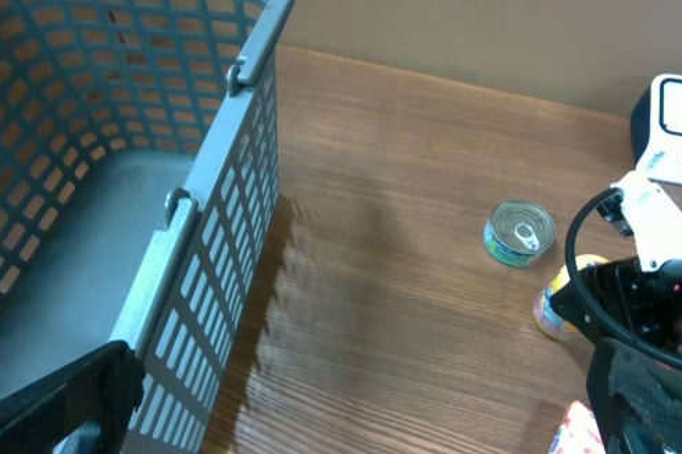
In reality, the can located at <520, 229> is 2.8 inches wide.
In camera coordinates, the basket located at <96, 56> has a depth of 18.1 inches.
